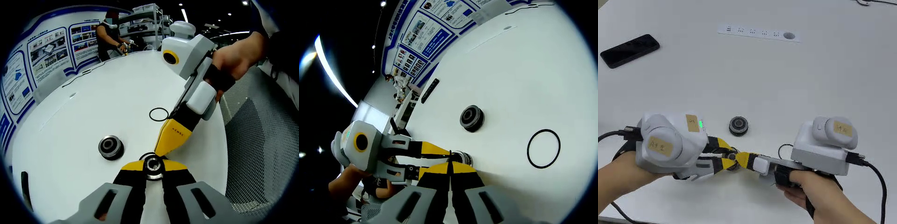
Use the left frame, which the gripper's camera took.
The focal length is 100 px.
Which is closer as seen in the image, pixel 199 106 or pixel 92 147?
pixel 199 106

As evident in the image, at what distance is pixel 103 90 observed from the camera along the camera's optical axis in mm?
356

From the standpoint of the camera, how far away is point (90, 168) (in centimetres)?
13.3

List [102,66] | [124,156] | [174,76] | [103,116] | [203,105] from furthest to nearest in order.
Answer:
1. [102,66]
2. [174,76]
3. [103,116]
4. [124,156]
5. [203,105]

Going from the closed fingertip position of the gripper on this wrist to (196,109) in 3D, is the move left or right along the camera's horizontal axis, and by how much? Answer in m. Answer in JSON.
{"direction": "right", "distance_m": 0.039}

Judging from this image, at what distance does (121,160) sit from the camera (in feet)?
0.49

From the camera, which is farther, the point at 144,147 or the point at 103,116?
the point at 103,116

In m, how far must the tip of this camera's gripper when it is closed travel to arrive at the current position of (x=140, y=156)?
0.04

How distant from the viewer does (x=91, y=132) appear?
7.71 inches

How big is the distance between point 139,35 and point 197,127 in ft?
10.24

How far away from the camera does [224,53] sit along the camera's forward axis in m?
0.09

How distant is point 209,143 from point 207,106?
107 mm

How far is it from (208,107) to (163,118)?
125 millimetres

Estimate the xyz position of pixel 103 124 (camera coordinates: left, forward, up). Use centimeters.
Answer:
(11.5, 21.4, -2.3)

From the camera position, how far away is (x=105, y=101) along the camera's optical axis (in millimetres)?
287

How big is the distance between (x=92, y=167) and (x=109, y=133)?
0.260ft

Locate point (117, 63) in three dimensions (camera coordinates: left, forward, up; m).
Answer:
(0.307, 0.765, 0.460)

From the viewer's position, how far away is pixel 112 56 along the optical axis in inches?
48.87

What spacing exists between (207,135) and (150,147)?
0.364ft

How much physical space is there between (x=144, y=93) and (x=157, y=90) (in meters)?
0.05

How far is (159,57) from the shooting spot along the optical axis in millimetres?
802

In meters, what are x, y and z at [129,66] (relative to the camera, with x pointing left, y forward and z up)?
(0.154, 0.607, 0.332)

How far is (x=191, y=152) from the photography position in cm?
15.0

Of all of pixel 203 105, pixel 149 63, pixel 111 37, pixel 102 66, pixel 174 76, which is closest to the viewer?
pixel 203 105

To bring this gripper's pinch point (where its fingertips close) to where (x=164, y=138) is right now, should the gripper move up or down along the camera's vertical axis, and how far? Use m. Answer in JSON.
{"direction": "up", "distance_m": 0.032}

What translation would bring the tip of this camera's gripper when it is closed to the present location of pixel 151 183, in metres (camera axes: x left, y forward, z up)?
(0.004, 0.003, -0.041)
